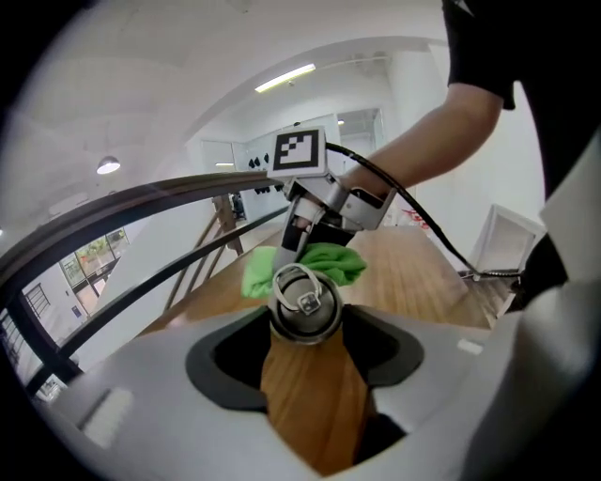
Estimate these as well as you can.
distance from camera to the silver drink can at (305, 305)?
It's roughly 0.3 feet from the lens.

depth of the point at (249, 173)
Roughly 1.9 feet.

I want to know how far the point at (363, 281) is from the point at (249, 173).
approx 2.0 feet

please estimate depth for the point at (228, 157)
It's roughly 9.8 feet from the lens.

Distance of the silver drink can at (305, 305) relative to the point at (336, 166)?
11.1 feet or so.

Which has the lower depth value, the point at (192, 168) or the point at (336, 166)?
The point at (192, 168).

